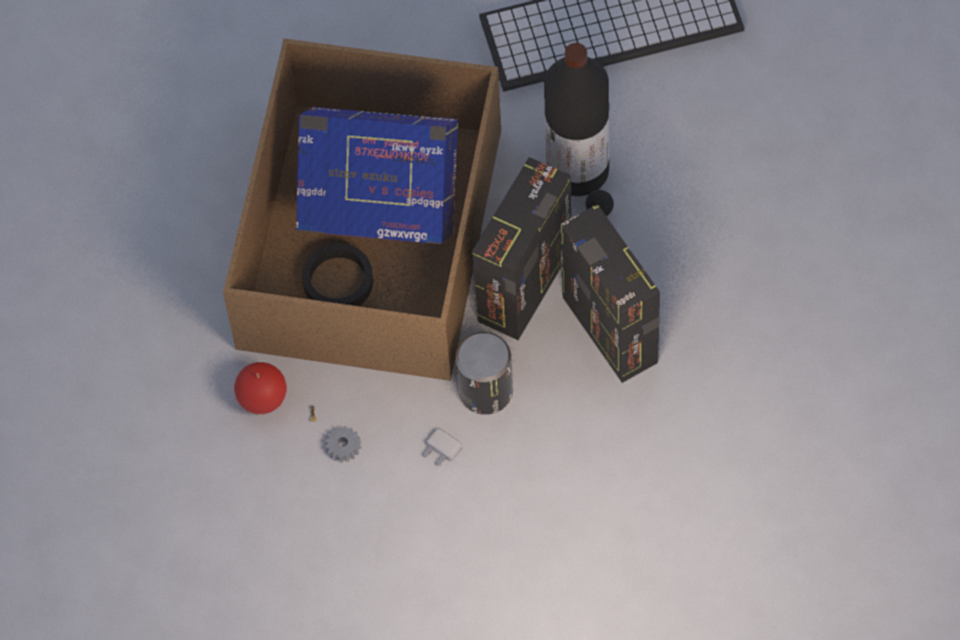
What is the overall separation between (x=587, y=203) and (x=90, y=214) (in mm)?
697

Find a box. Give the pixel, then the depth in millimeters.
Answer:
(521,248), 4453 millimeters

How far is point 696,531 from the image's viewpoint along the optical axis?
14.724ft

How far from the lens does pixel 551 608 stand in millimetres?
4445

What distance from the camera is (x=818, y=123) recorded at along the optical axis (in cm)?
476.7

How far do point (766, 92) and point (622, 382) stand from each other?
50.2 cm

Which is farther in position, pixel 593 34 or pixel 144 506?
pixel 593 34

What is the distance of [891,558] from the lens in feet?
14.634

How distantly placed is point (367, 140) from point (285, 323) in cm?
26.9

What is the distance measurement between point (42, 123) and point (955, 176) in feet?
4.235

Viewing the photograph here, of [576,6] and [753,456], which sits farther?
[576,6]

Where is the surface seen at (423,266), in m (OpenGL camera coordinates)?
(-0.078, 0.074, -4.681)

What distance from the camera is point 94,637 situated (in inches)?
175.13

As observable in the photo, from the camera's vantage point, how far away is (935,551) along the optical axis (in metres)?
4.463

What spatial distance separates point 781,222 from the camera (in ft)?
15.408

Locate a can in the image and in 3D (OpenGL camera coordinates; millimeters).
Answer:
[484, 373], at (6, -71, -4483)

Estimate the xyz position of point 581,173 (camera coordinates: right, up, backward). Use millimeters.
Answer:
(140, 202, -4669)

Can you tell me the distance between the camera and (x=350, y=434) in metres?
4.553
